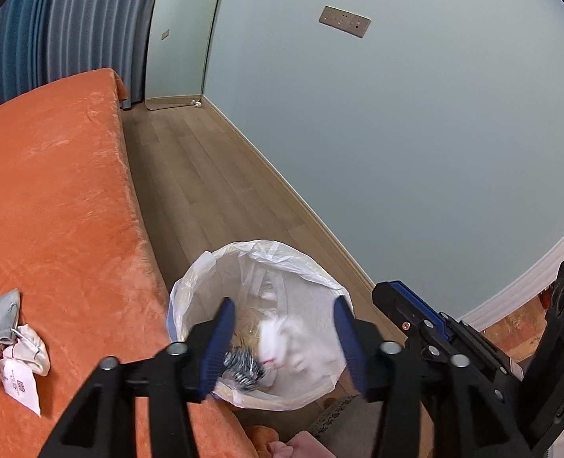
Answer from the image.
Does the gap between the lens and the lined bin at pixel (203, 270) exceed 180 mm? yes
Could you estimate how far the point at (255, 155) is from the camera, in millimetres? 1388
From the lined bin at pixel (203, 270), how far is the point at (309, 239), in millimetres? 868
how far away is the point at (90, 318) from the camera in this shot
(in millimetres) 241
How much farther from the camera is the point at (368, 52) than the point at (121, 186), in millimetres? 258
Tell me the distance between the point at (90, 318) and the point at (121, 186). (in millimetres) 291
